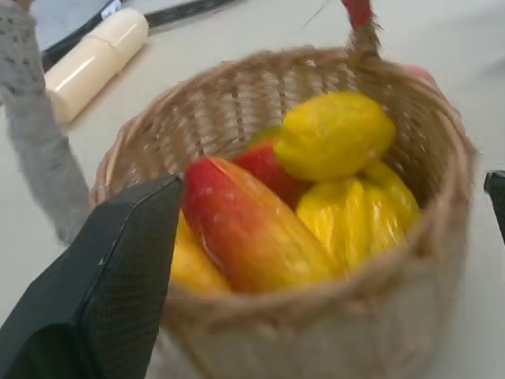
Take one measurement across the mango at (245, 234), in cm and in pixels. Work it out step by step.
True size ~ 4.4 cm
Edge pixels: (213, 262), (283, 203)
Apparent size = sqrt((283 - 213)**2 + (262 - 203)**2) = 92 px
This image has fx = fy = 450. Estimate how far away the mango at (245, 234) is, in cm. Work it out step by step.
Distance = focal length * true size / apparent size = 450 * 4.4 / 92 = 21.5 cm
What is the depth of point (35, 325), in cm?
5.6
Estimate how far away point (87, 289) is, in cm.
6.0
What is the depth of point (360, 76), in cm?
26.0
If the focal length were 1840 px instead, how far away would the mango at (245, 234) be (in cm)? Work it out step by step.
Distance = focal length * true size / apparent size = 1840 * 4.4 / 92 = 88.0 cm
